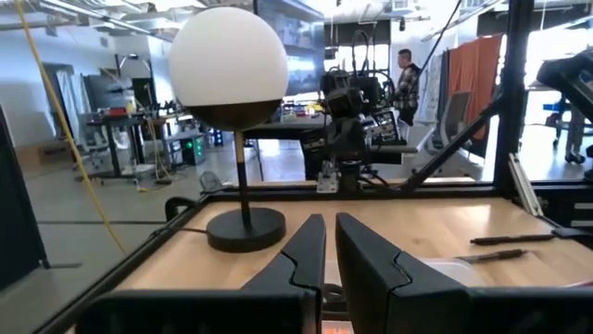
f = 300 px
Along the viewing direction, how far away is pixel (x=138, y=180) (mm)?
3976 millimetres

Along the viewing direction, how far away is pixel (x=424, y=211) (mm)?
646 millimetres

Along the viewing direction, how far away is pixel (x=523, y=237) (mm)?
502 millimetres

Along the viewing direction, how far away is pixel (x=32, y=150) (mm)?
3913 millimetres

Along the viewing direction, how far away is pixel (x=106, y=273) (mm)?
448 millimetres

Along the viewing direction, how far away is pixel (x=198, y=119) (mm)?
488 millimetres

